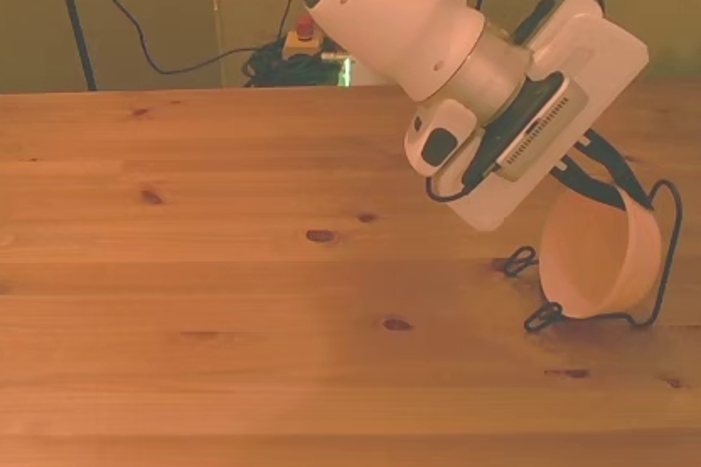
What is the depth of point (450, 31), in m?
0.500
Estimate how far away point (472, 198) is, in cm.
55.7
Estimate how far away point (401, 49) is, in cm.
50.1
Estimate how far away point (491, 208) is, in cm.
55.8
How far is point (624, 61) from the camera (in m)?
0.517
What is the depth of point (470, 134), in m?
0.523
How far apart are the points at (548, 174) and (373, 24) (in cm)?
20.0
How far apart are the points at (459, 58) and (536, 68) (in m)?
0.071
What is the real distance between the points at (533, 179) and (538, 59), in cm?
10.0
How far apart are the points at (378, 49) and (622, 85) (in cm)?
19.6
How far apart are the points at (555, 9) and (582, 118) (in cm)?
9.0
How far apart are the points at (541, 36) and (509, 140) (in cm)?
8.7
